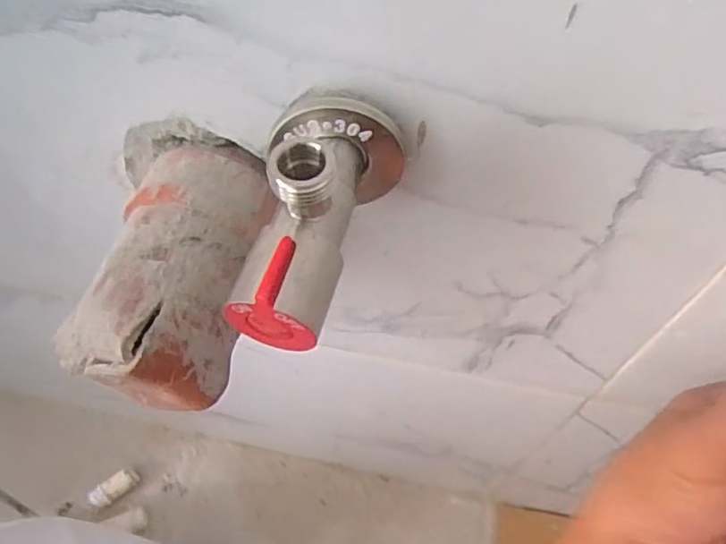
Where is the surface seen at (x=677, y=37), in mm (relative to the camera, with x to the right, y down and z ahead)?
(95, -71, 179)

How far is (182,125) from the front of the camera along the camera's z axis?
22.3 cm

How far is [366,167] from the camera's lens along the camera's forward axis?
0.672 feet

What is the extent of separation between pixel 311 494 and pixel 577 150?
502mm

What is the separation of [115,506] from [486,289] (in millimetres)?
481

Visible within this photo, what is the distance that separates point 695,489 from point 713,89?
0.156 m

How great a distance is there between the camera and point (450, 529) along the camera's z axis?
1.926ft

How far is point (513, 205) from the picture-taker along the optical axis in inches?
8.78

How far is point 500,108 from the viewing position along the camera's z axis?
0.612ft

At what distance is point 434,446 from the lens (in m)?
0.496

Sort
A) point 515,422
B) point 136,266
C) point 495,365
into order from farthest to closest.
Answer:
point 515,422 > point 495,365 > point 136,266

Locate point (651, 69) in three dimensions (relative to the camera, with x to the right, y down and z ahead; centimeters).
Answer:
(8.8, -6.2, 18.0)

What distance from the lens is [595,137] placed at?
0.186m

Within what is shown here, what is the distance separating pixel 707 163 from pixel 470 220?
8.4 centimetres

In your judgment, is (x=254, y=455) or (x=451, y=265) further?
(x=254, y=455)

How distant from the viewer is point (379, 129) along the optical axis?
0.192m

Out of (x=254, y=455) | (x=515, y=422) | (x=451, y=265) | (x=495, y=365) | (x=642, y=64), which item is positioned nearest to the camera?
(x=642, y=64)

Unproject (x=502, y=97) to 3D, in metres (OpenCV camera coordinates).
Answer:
(0.043, -0.054, 0.184)

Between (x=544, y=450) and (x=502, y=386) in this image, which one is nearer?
(x=502, y=386)

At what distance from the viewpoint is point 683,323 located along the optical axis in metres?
0.267

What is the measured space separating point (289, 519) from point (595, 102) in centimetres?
52.0

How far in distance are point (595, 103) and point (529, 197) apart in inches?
1.74

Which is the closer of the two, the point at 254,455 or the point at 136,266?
the point at 136,266
